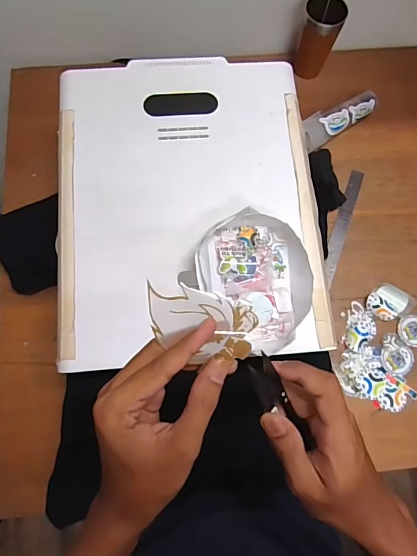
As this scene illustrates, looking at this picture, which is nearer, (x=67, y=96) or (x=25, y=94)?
(x=67, y=96)

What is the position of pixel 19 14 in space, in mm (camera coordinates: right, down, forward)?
(-810, -1130, 1674)

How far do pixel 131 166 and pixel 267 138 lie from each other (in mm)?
229

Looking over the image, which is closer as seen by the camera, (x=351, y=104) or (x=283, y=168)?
(x=283, y=168)

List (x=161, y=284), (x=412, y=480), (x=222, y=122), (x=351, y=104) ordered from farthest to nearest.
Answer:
(x=412, y=480) > (x=351, y=104) > (x=222, y=122) > (x=161, y=284)

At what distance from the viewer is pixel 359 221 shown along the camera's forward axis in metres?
0.79

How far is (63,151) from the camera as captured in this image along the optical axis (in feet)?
2.07

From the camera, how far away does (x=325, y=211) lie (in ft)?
2.57

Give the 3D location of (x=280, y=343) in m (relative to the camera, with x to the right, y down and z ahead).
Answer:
(0.096, 0.087, 0.518)

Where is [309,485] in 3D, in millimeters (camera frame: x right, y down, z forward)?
(72, 149, 280)

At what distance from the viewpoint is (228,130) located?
645 millimetres

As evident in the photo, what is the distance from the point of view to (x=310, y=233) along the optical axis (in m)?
0.61

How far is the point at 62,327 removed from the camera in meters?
0.56

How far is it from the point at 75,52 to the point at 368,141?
1.62 meters

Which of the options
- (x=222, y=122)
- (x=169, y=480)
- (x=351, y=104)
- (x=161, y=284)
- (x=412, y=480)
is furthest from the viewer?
(x=412, y=480)

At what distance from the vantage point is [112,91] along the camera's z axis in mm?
652

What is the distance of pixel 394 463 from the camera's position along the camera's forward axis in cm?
68.1

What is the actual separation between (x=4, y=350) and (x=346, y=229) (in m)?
0.69

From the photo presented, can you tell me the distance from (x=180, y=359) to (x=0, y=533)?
1.48 metres

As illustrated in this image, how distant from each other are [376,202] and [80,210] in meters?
0.60

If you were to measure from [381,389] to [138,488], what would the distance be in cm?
57.5

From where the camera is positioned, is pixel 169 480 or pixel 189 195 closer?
pixel 169 480

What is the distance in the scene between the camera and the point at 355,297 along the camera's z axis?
2.472 ft
